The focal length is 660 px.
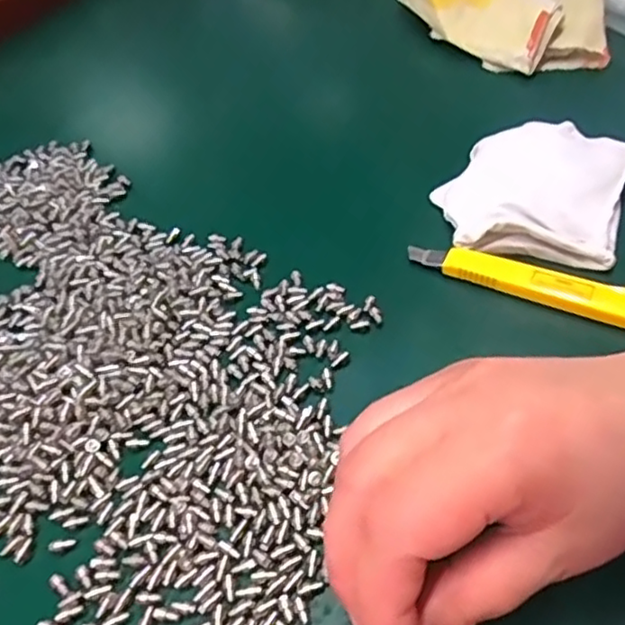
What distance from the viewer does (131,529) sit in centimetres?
28.0

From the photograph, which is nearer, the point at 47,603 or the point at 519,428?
the point at 519,428

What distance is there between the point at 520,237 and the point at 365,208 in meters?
0.500

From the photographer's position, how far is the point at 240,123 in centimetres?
84.8

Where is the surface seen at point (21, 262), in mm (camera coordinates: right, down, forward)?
(-159, -28, 388)

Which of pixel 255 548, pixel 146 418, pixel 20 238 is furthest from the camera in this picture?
pixel 20 238

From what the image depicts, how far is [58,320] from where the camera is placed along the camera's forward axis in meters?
0.352

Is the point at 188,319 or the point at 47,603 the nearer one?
the point at 47,603

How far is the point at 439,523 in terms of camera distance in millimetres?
168

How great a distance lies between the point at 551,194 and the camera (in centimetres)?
34.2

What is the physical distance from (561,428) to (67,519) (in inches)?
8.28

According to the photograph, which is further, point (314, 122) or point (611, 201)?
point (314, 122)

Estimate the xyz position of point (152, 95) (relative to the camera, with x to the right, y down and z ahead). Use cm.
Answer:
(-20.1, -27.8, 87.8)

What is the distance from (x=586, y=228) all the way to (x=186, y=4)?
60.7cm

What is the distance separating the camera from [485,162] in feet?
1.189

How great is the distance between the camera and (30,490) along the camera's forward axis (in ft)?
0.980

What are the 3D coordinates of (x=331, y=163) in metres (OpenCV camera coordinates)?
(0.025, -0.182, 0.811)

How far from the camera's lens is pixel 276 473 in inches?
11.27

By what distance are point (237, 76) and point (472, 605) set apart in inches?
28.92

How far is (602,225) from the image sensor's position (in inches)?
13.18

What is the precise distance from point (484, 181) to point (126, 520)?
0.241 metres

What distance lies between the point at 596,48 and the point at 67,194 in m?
0.358

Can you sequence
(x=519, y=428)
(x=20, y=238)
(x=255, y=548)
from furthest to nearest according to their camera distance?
(x=20, y=238) → (x=255, y=548) → (x=519, y=428)
